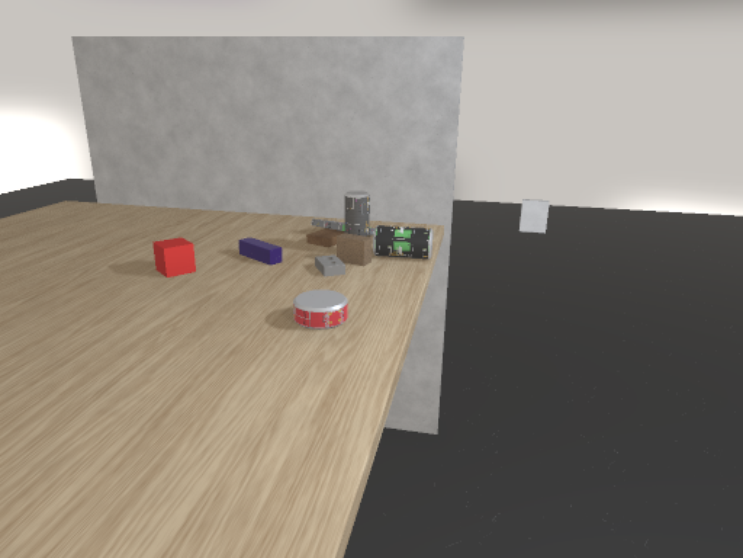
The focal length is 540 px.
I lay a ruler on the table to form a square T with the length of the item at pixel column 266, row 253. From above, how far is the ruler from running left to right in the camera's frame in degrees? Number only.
48
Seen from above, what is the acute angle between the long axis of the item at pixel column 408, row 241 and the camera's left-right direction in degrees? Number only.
9
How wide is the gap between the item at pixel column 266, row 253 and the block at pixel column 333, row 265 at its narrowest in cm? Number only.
7.3
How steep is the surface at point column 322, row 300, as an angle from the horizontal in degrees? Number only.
0
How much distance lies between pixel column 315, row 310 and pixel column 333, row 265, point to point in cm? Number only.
25.0
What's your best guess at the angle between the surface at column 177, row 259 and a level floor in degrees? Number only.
90
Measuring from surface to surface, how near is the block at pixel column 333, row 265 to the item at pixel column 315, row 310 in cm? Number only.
15.6
